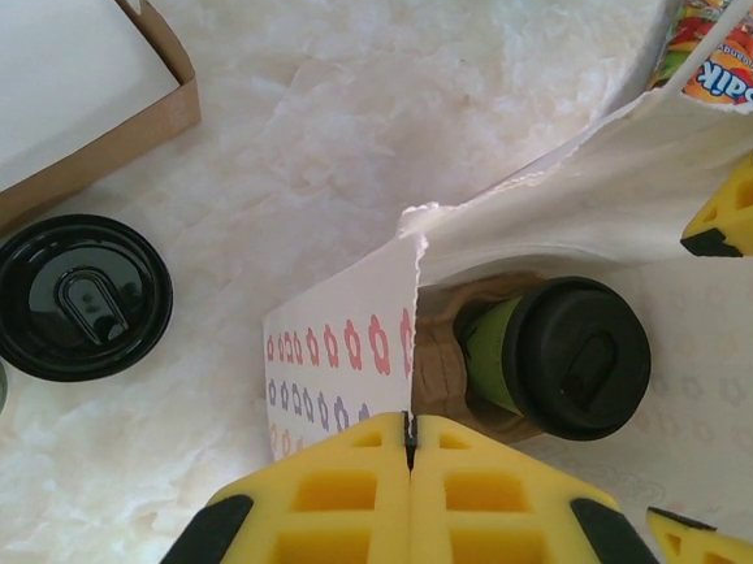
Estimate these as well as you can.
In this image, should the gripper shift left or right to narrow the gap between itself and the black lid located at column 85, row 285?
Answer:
Left.
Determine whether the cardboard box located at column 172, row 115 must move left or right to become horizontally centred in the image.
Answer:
Right.
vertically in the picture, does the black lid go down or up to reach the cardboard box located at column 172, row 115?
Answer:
Up.
